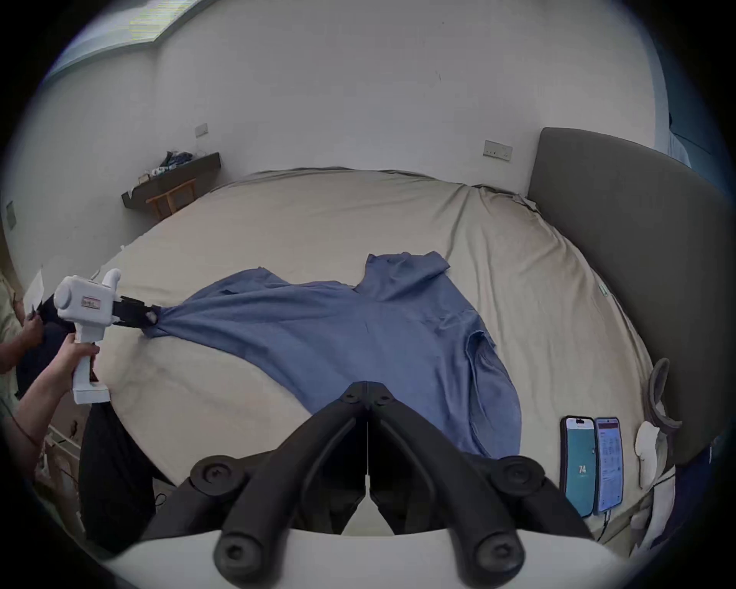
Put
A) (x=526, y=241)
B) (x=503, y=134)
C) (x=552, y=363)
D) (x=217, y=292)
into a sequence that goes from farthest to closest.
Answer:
1. (x=503, y=134)
2. (x=526, y=241)
3. (x=217, y=292)
4. (x=552, y=363)

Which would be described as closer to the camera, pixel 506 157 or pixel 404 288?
pixel 404 288

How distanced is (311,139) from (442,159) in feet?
2.729

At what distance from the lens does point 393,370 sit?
27.3cm

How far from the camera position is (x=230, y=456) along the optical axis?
0.171 m

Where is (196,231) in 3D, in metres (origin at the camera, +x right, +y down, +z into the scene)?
(-0.623, -0.231, 0.613)

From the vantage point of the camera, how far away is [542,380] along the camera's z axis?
24.8 cm

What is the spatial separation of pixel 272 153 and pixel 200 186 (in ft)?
2.437

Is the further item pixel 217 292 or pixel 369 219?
pixel 369 219

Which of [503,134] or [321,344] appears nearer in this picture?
[321,344]

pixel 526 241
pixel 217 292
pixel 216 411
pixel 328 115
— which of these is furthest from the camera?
pixel 328 115

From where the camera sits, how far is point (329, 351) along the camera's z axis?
0.961 ft

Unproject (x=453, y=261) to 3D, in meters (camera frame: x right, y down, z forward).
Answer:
(0.194, -0.077, 0.468)

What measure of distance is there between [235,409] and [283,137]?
1588mm

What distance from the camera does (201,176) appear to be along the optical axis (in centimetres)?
120.8

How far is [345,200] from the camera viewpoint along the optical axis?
758mm

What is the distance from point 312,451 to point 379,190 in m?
0.969

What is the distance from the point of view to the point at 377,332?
1.050ft

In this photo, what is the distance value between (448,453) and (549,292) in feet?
1.747

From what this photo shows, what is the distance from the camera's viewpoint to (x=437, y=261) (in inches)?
16.92

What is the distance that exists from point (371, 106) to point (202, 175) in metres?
1.340

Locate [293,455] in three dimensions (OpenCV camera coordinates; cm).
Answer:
(-2.4, 5.1, 5.5)

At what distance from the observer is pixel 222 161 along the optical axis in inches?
51.72
